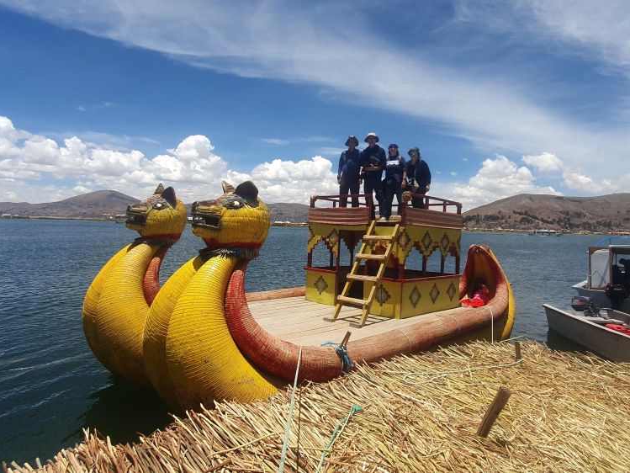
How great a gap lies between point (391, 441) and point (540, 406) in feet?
9.61

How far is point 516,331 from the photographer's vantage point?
19471 millimetres

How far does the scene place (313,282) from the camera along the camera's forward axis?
11779 mm

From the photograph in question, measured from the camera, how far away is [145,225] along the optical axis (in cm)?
760

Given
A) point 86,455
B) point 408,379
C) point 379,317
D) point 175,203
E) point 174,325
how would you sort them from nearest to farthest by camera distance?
point 86,455, point 174,325, point 408,379, point 175,203, point 379,317

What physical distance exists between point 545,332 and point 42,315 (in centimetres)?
2237

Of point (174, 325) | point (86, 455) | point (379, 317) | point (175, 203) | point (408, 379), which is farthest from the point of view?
point (379, 317)

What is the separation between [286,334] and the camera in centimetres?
796

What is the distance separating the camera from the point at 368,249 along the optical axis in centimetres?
1177

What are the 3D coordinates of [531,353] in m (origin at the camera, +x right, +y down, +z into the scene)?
(4.53, 2.48, 8.95)

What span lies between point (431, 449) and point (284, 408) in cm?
173

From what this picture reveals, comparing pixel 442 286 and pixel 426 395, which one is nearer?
pixel 426 395

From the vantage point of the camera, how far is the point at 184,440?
430cm

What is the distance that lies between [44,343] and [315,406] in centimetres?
1155

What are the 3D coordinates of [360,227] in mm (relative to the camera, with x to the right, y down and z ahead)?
(1190, -233, 10979)

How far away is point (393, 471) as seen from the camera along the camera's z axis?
4062 mm

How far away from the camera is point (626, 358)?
39.0 feet

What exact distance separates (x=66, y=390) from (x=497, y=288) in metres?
12.7

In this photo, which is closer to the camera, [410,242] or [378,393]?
[378,393]

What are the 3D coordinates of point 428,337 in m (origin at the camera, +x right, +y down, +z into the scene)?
(2.27, 2.04, 8.41)

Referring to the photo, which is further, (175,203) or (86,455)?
(175,203)

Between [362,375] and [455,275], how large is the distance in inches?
270

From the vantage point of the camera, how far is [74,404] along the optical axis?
28.8 feet
